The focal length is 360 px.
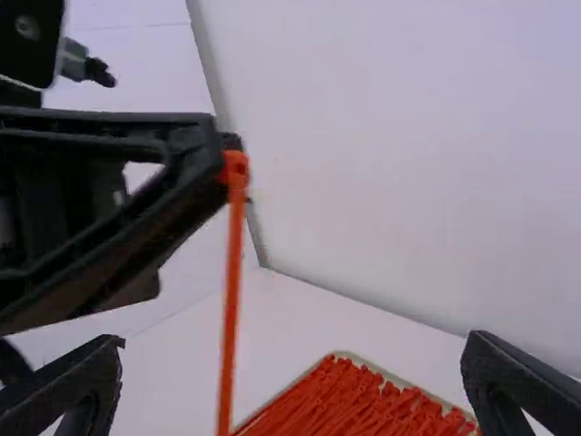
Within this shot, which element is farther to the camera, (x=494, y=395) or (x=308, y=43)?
(x=308, y=43)

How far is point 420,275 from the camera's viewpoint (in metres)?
0.593

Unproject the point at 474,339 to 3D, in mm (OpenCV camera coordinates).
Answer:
(46, 30, 89)

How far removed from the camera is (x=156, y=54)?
74.9cm

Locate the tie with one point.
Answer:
(231, 301)

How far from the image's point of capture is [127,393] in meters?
0.594

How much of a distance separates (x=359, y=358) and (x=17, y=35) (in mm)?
537

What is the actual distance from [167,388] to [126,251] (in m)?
0.581

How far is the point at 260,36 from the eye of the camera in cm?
68.8

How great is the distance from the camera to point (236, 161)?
92mm

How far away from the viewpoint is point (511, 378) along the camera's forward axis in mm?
74

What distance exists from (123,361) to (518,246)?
2.306 feet

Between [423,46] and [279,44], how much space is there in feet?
0.959

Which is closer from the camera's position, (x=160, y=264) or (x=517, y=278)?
(x=160, y=264)

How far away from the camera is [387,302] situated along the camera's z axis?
67.7 centimetres

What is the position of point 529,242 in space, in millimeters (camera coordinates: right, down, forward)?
(301, 26, 446)

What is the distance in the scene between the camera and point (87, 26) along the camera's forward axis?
2.184ft

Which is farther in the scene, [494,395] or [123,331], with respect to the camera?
[123,331]
